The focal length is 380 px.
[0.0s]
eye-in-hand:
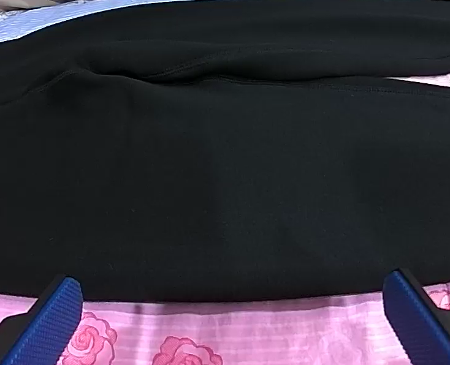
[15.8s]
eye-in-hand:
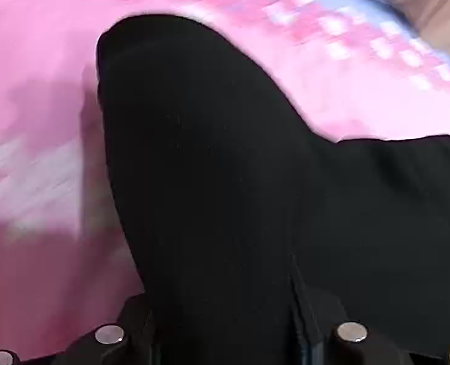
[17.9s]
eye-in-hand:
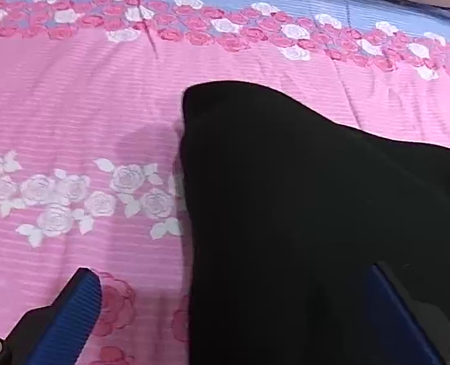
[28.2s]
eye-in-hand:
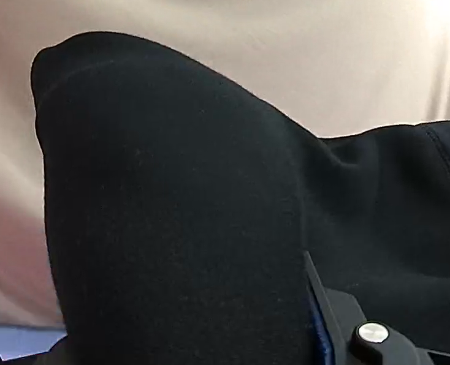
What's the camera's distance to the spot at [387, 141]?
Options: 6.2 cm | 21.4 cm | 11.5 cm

21.4 cm

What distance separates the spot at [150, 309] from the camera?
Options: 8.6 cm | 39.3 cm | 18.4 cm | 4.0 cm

8.6 cm

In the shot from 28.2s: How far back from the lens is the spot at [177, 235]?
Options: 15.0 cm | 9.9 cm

9.9 cm

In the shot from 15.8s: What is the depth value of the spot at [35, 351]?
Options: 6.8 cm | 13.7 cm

13.7 cm

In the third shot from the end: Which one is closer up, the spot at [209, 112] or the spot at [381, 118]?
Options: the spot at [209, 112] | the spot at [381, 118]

the spot at [209, 112]

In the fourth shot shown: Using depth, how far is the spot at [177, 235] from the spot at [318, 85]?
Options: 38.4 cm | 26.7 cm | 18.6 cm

38.4 cm

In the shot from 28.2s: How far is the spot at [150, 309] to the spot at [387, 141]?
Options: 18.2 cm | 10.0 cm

18.2 cm

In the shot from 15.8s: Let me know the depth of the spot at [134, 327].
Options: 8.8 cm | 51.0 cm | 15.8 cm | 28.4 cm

8.8 cm

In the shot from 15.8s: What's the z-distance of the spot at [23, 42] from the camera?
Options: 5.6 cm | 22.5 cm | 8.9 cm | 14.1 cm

22.5 cm

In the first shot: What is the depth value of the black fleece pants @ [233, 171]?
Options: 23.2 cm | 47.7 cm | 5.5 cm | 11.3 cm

23.2 cm

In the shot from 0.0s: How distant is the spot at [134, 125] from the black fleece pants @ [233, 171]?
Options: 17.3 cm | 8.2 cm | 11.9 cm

8.2 cm

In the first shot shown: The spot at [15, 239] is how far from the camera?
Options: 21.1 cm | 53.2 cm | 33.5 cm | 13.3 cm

21.1 cm

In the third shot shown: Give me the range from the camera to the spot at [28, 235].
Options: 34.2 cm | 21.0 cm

21.0 cm

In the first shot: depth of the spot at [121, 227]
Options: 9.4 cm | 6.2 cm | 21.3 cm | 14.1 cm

21.3 cm

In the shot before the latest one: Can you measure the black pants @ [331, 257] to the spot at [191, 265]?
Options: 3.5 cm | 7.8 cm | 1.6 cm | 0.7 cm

7.8 cm

